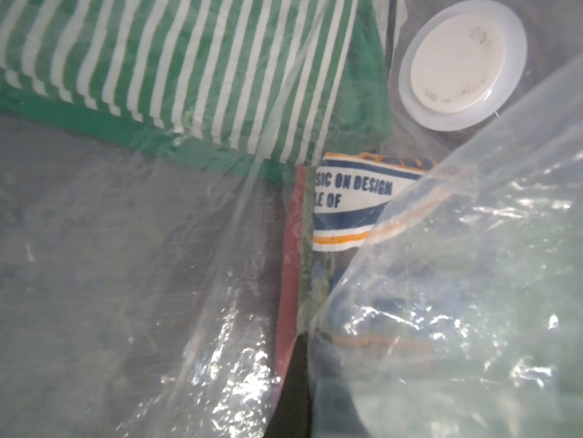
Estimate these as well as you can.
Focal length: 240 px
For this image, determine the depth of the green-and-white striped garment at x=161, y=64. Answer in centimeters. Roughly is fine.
It's roughly 12 centimeters from the lens.
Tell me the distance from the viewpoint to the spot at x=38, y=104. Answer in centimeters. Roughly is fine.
12 centimeters or so.
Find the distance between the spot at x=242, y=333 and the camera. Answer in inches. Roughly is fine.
About 6 inches.
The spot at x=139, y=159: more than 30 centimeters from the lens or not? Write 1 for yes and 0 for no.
0
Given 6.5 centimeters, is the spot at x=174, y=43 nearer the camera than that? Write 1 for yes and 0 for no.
0
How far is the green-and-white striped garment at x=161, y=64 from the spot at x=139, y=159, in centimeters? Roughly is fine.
I get 5 centimeters.
